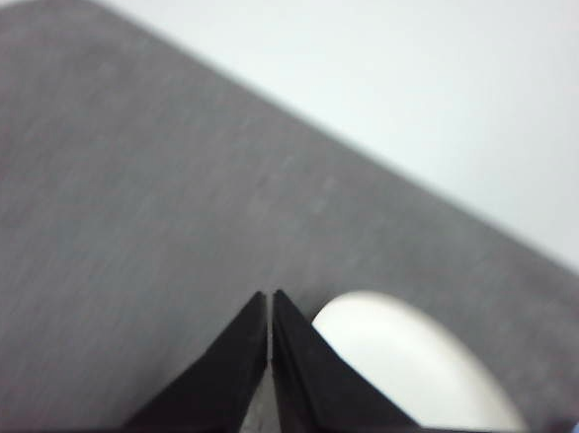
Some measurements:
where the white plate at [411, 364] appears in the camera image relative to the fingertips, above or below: Below.
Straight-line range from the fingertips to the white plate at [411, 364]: 28.4 centimetres.
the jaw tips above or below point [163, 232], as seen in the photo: Below.
